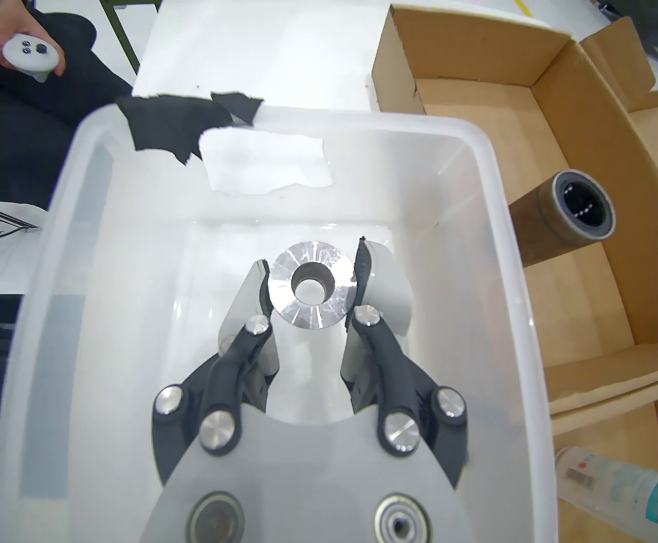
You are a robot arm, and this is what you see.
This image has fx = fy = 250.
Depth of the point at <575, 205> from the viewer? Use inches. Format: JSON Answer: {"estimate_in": 6.3}
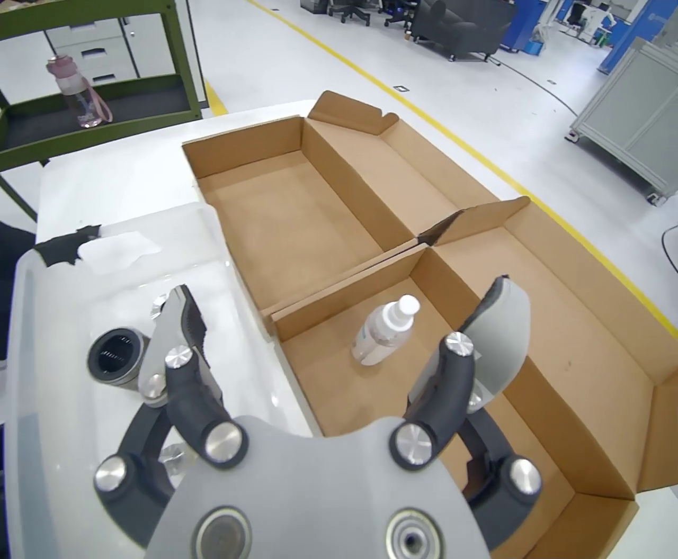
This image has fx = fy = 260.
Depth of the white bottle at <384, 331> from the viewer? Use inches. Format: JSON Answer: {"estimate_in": 8.3}
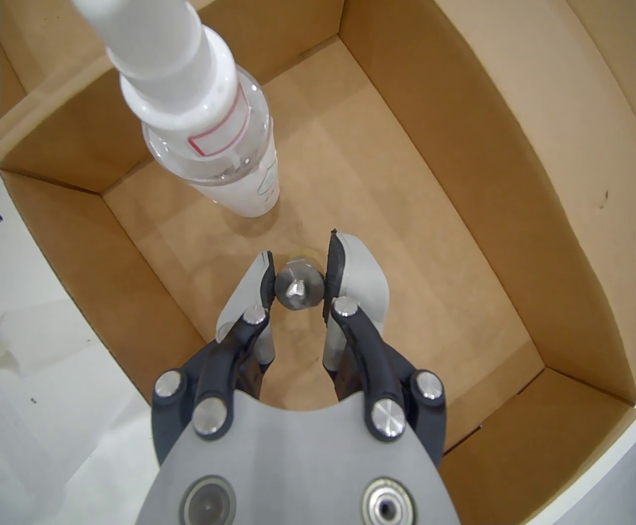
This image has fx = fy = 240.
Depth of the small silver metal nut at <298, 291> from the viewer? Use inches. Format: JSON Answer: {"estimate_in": 4.5}
